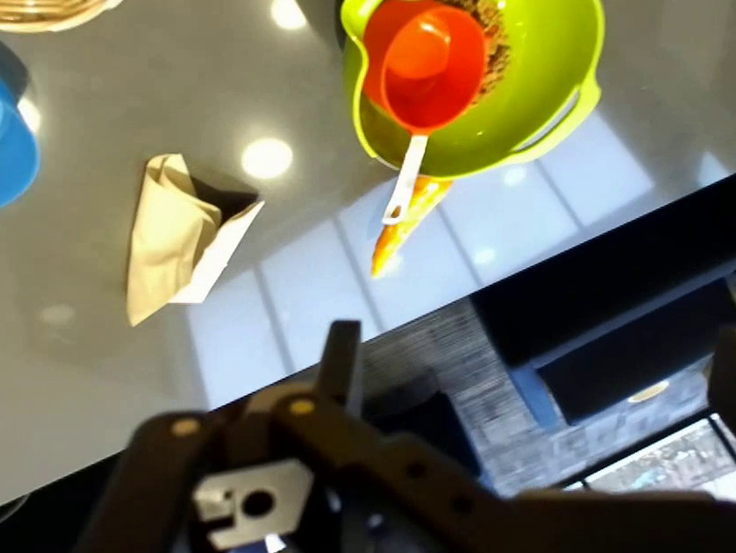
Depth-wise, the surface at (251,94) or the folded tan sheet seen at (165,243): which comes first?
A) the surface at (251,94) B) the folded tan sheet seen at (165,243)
A

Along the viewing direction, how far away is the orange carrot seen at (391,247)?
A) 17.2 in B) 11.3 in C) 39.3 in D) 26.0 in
D

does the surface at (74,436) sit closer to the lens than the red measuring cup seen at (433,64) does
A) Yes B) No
B

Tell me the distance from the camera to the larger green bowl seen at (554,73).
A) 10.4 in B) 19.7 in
B

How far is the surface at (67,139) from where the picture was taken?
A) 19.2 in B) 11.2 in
A

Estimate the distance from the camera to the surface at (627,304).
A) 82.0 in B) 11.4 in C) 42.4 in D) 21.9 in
C

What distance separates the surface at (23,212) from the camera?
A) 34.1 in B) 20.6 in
B

